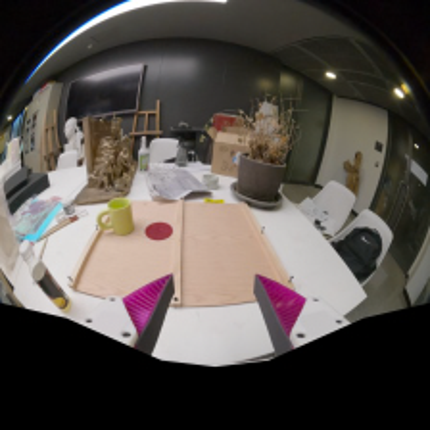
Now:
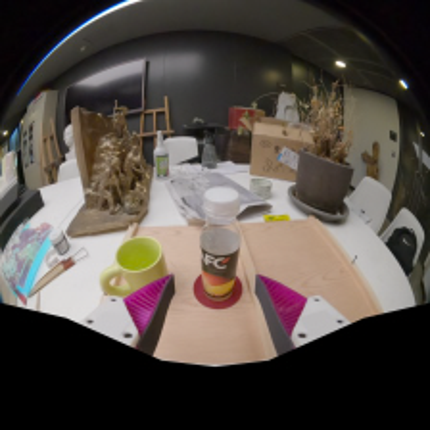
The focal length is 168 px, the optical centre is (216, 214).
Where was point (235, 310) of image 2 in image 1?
[164, 241]
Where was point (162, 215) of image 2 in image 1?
[137, 195]
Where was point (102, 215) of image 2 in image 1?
[99, 192]
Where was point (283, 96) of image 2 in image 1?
[265, 106]
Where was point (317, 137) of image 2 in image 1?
[252, 143]
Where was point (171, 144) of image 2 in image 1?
[157, 144]
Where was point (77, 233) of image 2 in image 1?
[81, 202]
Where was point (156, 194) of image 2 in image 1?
[137, 182]
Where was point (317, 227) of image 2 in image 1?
[244, 209]
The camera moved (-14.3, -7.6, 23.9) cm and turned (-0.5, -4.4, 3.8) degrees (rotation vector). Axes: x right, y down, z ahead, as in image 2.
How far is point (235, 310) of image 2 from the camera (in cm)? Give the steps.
Same point in image 1: (164, 241)
Lens distortion: too large to triangulate
Depth ≈ 25.0 cm
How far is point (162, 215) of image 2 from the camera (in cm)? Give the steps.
Same point in image 1: (137, 195)
Lens distortion: too large to triangulate
Depth ≈ 49.3 cm
